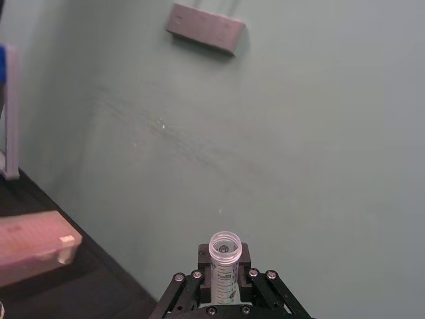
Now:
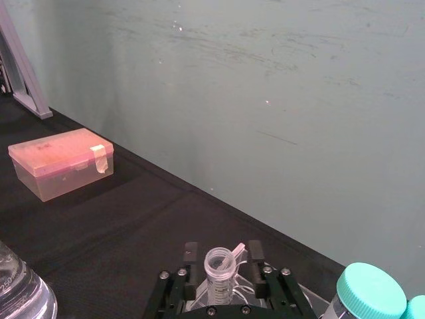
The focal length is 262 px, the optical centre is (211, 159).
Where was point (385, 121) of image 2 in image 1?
[313, 254]
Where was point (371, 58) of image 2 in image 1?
[308, 203]
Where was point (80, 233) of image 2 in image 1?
out of view
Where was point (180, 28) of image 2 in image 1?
[163, 126]
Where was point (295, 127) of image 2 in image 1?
[242, 239]
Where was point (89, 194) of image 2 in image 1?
[43, 285]
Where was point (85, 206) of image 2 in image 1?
[36, 300]
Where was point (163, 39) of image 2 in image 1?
[145, 128]
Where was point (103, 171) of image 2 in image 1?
[63, 261]
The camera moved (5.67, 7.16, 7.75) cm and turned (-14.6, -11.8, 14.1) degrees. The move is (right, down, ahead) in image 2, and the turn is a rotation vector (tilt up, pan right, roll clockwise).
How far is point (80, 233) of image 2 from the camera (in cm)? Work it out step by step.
Match in image 1: out of view, so can't triangulate
Depth by eye ~ 31.6 cm
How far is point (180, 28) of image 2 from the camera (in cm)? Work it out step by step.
Match in image 1: (163, 126)
Lens distortion: small
Corrected for the turn = (163, 126) rotated by (14.6, 11.8, -14.1) degrees = (201, 63)
Parallax in y = 63 - 28 = 35 px
Pixels from centre = 63 - 159 = -96 px
Depth = (focal length * move down - pixels from centre * move ahead) / parallax = (262 * 7.16 - (-96) * 7.75) / 35 = (1875.92 - (-744)) / 35 = 2619.92 / 35 = 74.9 cm
